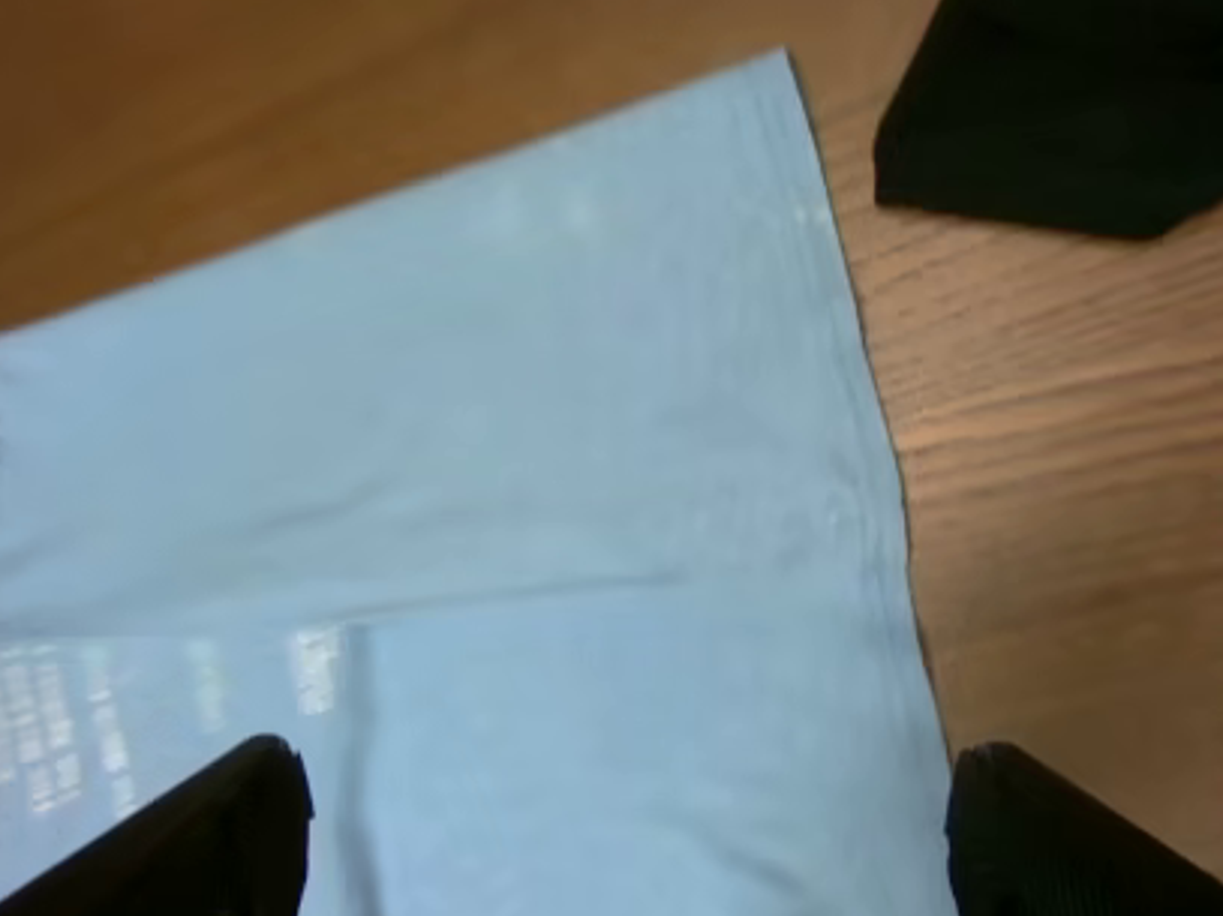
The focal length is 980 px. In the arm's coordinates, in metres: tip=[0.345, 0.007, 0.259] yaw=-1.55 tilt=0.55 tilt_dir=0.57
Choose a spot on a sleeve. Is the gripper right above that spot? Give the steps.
Sleeve: at (1146, 31)
Spot straight below the gripper: (853, 554)
Offset right in the image ≈ 0.096 m
Offset up in the image ≈ 0.173 m
Image right, in the arm's axes = (cos(yaw), sin(yaw)) = (cos(-1.55), sin(-1.55)) = (0.021, -1.000)
Image up, in the arm's axes = (-sin(yaw), cos(yaw)) = (1.000, 0.021)
Move = offset right · image right + offset up · image up = 0.096 · (0.021, -1.000) + 0.173 · (1.000, 0.021) = (0.175, -0.092) m
Goal = tip + move = (0.345, 0.007) + (0.175, -0.092) = (0.520, -0.085) m
Length of the move = √(0.175² + (-0.092)²) = 0.198 m
Lined up (within 0.02 m)? 0.198 ≥ 0.02, so no
